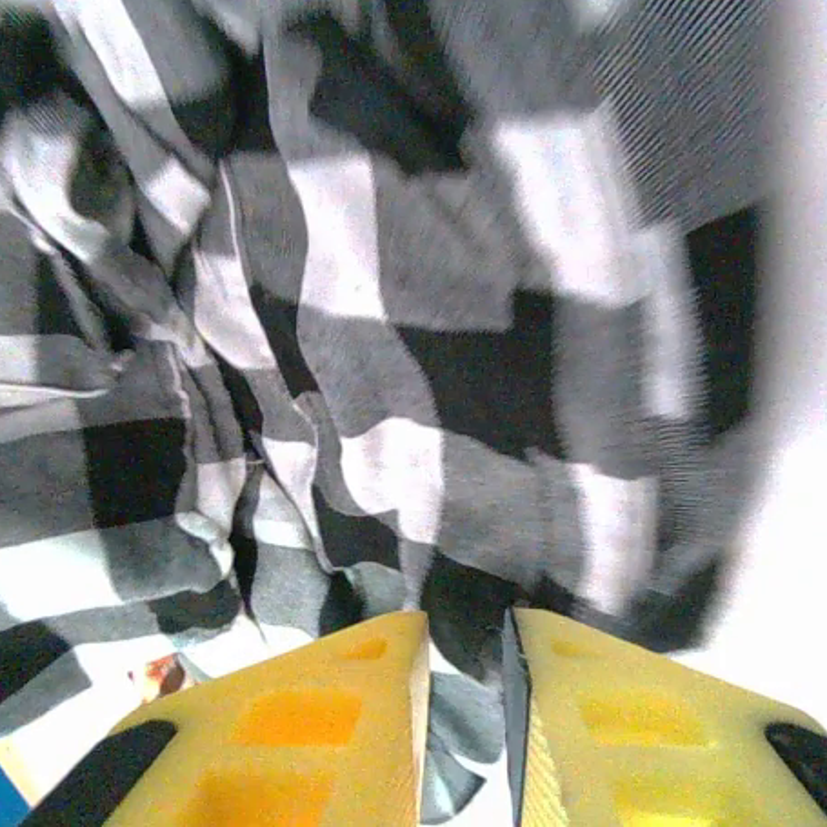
Input: how much do we translate the arm in the plane at right angles to the fingers to target the cloth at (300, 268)
(Unit: millimetres)
Output: Left: 46 millimetres and up: 15 millimetres.
Input: Along the tool's pointing axis, how far past the tip is the cloth? (Unit: millimetres)
Output: 118 millimetres.
